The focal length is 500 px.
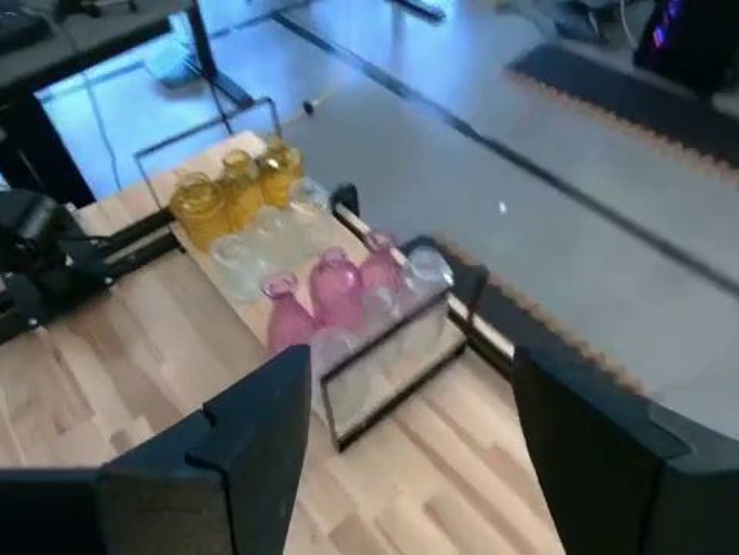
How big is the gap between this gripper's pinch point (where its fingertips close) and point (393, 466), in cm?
48.7

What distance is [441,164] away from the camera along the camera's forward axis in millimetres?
2223

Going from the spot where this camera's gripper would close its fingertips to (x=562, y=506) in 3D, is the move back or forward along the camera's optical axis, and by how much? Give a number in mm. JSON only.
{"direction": "back", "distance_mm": 26}

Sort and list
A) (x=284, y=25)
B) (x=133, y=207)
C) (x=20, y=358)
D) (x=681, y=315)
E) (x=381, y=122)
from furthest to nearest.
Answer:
1. (x=284, y=25)
2. (x=381, y=122)
3. (x=681, y=315)
4. (x=133, y=207)
5. (x=20, y=358)

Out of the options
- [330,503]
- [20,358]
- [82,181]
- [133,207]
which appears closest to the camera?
[330,503]

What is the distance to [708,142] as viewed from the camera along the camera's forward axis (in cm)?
226.0

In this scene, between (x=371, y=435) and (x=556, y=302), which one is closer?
(x=371, y=435)

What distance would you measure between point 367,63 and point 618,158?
1.41m

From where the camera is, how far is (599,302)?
173.1cm

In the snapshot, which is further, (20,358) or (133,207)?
(133,207)

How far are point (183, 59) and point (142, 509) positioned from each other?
322.4 centimetres

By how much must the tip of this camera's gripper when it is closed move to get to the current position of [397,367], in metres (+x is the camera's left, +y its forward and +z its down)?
(-0.023, 0.472, 0.086)

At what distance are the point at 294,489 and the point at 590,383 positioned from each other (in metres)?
0.05

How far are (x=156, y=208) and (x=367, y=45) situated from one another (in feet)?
8.00

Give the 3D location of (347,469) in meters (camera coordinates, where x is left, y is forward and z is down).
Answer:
(0.025, 0.556, 0.214)

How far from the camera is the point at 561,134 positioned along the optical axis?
2.33 m

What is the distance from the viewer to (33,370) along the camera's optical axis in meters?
0.64

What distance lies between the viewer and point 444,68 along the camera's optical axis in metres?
2.71

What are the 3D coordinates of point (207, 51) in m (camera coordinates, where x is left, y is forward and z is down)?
(0.890, 2.714, -1.234)

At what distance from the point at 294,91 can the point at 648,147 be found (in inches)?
68.65

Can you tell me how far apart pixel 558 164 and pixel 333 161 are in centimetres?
99.7

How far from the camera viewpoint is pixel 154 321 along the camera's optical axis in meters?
0.69

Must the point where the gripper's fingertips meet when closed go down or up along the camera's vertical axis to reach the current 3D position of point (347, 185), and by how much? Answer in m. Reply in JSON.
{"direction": "up", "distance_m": 0.163}

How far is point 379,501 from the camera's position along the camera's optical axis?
53.3 centimetres

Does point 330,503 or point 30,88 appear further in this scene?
point 30,88

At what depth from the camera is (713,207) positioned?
2.01m

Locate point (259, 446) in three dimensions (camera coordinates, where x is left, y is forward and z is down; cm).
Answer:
(1.5, 6.9, 2.3)
